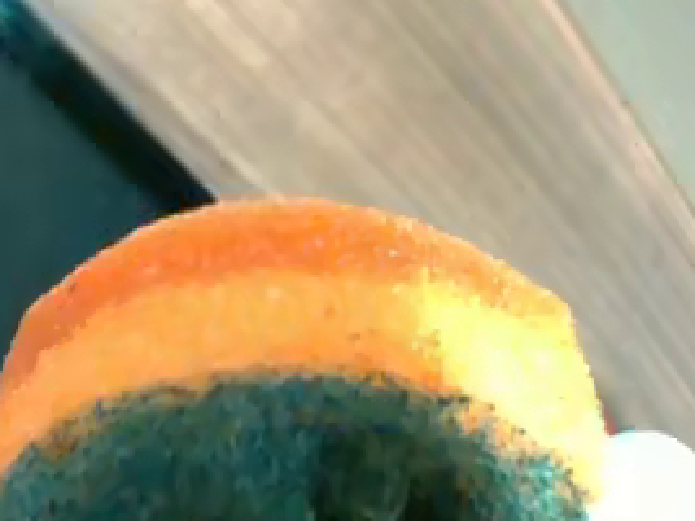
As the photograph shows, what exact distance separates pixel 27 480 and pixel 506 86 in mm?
460

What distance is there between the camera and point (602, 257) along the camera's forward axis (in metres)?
0.543

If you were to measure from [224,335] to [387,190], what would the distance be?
38.6 centimetres

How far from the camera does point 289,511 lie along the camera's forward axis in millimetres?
67

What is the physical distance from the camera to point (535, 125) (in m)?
0.508

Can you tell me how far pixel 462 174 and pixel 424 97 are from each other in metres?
0.049

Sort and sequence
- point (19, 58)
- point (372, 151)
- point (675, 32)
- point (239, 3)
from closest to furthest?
point (19, 58) → point (239, 3) → point (372, 151) → point (675, 32)

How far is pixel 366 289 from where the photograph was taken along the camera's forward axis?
0.066 metres

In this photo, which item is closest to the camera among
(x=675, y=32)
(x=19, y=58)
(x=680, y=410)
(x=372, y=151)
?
(x=19, y=58)

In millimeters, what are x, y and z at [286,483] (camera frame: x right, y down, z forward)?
(-5, 17, 66)

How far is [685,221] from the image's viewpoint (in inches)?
23.31

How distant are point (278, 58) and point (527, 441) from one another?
36.1 cm

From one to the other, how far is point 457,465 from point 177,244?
2.9 centimetres

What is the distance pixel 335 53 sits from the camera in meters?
0.424

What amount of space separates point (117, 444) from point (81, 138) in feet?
1.001

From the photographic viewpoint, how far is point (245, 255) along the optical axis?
0.225ft

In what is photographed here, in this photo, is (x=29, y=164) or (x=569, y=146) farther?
(x=569, y=146)

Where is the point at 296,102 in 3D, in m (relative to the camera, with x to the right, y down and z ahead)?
(-0.025, -0.078, 0.412)

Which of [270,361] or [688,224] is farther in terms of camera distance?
[688,224]

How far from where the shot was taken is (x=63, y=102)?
0.338m

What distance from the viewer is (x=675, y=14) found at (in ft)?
1.567

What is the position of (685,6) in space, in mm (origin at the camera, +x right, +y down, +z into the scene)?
(187, -141, 471)

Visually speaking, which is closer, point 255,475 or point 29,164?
point 255,475
